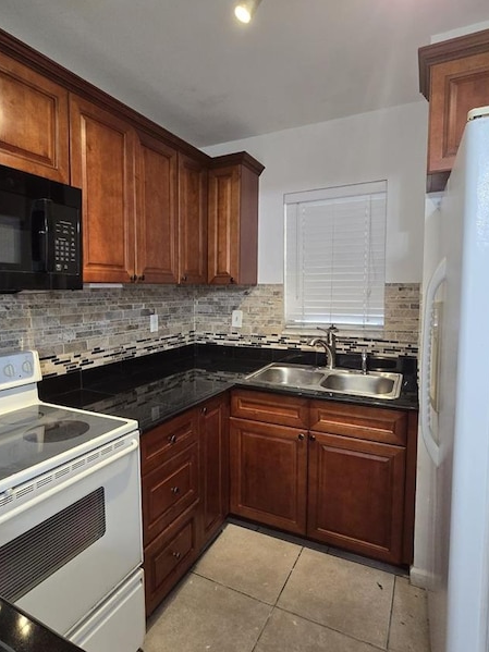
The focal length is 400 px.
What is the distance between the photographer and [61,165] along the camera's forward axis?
155cm

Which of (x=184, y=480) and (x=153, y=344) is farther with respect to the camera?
(x=153, y=344)

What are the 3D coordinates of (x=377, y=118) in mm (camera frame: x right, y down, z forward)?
(778, -1245, 2457)

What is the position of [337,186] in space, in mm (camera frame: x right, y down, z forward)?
(575, -892, 2601)

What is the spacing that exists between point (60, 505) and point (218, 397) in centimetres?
112

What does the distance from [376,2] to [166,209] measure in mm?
1290

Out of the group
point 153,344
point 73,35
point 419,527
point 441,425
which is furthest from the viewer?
point 153,344

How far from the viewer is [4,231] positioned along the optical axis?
126cm

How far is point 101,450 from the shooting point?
1.29 m

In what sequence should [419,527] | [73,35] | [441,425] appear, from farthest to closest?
[419,527] > [73,35] > [441,425]

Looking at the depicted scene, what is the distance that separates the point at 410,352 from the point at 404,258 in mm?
556

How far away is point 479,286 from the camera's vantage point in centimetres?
77

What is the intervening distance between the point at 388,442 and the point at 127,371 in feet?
4.82

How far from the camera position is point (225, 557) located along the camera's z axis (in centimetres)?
208

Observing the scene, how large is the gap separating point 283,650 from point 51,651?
1.44 meters

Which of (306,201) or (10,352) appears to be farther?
(306,201)

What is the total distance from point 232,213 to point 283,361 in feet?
3.44

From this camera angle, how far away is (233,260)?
261cm

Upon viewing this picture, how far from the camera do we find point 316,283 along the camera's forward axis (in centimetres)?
271

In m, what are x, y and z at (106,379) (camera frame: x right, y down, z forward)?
(-0.79, 0.30, 2.18)

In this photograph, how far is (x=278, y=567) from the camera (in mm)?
2040

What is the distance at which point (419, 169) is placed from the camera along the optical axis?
2.39 meters

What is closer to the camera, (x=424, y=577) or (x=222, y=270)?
(x=424, y=577)
